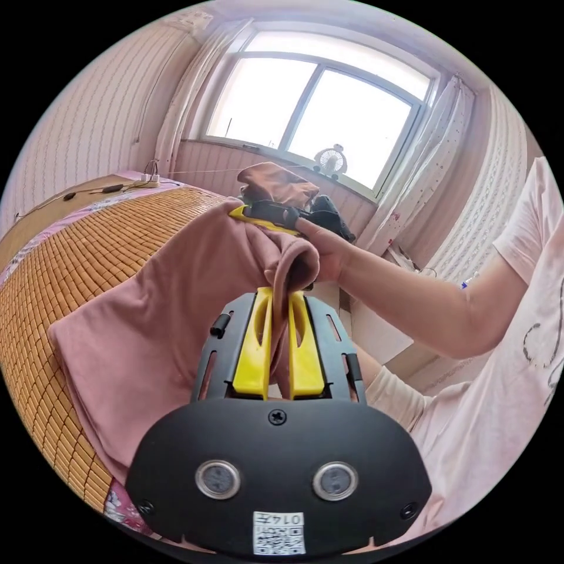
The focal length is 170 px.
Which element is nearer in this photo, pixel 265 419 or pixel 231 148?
pixel 265 419

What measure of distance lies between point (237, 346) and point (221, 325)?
0.055 feet

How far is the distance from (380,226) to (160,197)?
1524 millimetres

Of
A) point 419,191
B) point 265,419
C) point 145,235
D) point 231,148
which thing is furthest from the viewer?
point 231,148

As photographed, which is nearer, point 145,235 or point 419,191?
point 145,235

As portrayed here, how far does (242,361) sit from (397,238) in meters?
1.554

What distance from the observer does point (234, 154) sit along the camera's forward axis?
1.201 metres

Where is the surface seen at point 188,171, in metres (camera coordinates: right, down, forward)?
(-1.001, -1.230, 1.309)

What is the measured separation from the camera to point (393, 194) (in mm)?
1015

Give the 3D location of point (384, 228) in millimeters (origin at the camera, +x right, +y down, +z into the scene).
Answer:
(798, -472, 1112)

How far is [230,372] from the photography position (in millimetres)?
64

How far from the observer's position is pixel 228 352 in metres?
0.072

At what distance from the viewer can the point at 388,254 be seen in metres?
1.173

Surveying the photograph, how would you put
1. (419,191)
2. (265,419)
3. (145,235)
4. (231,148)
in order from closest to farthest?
(265,419), (145,235), (419,191), (231,148)

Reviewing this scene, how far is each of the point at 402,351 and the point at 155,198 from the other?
1.558m

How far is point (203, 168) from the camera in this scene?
4.252ft

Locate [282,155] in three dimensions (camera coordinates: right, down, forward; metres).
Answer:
(-0.009, -1.161, 1.182)

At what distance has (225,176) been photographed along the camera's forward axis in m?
1.329

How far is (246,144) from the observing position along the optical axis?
1.154m

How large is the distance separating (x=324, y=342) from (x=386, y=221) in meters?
1.381

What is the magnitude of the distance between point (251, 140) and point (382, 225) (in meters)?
1.418

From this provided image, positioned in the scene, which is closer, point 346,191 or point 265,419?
point 265,419

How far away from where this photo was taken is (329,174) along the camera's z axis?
1157mm
